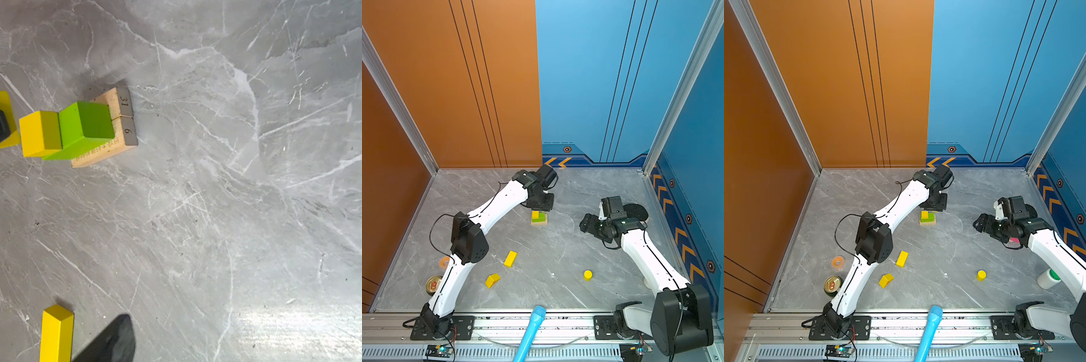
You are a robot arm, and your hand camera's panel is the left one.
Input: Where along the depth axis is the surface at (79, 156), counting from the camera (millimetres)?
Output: 320 mm
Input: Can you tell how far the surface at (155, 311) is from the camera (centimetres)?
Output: 30 cm
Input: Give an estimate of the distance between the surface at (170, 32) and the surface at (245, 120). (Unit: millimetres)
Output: 102 mm
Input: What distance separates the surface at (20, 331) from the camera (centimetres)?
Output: 44 cm
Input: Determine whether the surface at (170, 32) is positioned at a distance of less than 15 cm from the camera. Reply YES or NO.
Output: NO
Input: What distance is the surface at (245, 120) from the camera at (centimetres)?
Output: 22 cm
